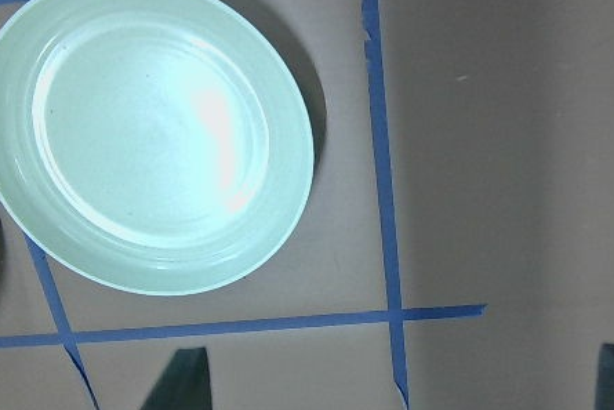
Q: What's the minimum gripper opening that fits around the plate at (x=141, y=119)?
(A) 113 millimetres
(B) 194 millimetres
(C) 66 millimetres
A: B
